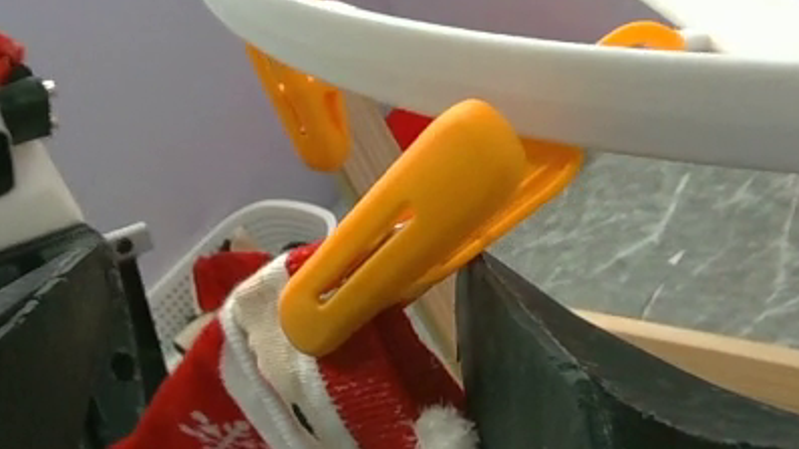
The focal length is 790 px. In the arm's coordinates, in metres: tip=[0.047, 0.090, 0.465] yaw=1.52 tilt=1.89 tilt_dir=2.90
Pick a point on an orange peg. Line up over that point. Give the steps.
Orange peg: at (423, 222)
Going straight down, the gripper lands: below the picture
Error right in the picture ≈ 0.032 m
Error up in the picture ≈ -0.020 m (measured parallel to the ground, though from here the point appears above the landing spot)
Picture right, in the arm's axes = (cos(yaw), sin(yaw)) = (cos(1.52), sin(1.52)) = (0.051, 0.999)
Picture up, in the arm's axes = (-sin(yaw), cos(yaw)) = (-0.999, 0.051)
Move = error right × picture right + error up × picture up = 0.032 × (0.051, 0.999) + (-0.020) × (-0.999, 0.051) = (0.022, 0.031) m
New position = tip + move = (0.047, 0.090) + (0.022, 0.031) = (0.069, 0.121) m
Length of the move = √(0.022² + 0.031²) = 0.038 m
Lined up to begin with (within 0.02 m)? 0.038 ≥ 0.02, so no
